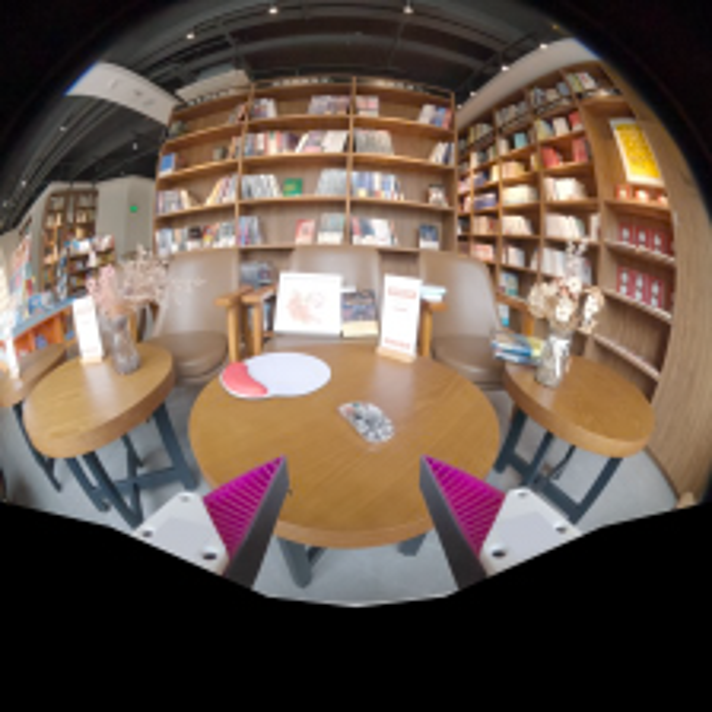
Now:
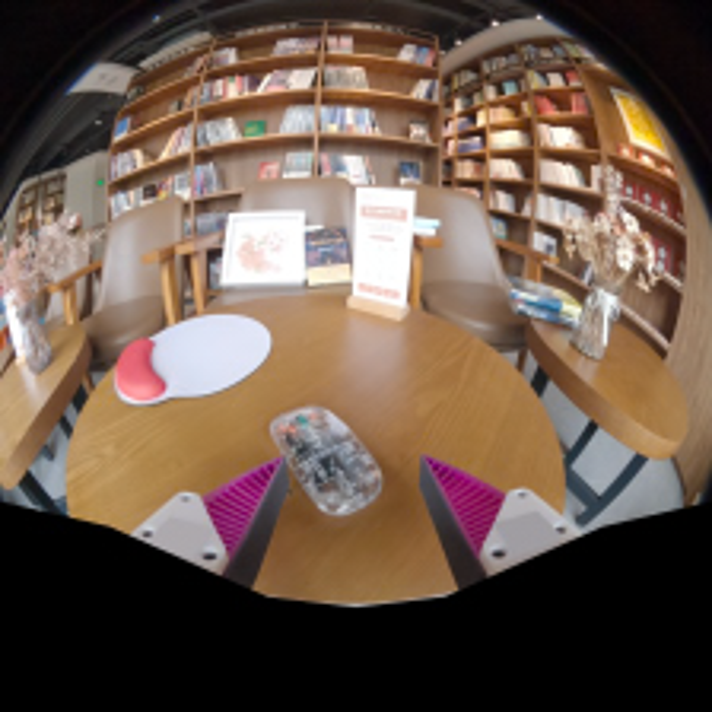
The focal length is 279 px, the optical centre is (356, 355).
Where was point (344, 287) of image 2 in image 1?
[372, 339]
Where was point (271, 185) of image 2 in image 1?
[314, 250]
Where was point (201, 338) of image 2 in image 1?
[282, 366]
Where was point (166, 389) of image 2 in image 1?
[268, 391]
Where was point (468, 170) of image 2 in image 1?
[484, 226]
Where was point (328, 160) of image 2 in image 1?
[358, 223]
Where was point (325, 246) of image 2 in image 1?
[358, 305]
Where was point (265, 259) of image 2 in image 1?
[309, 312]
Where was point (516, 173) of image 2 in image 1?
[525, 228]
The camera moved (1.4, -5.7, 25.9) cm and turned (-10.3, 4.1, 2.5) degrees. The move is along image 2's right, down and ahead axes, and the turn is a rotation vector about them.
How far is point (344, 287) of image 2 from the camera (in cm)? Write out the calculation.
Match in image 1: (372, 339)
Lens distortion: small
With the camera's turn undone = (372, 339) rotated by (10.3, -4.1, -2.5) degrees = (350, 287)
Parallax in x = 350 - 344 = 6 px, too small to triangulate
Estimated depth: about 90.7 cm
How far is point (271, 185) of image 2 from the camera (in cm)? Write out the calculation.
Match in image 1: (314, 250)
Lens distortion: too large to triangulate
Estimated depth: about 92.9 cm
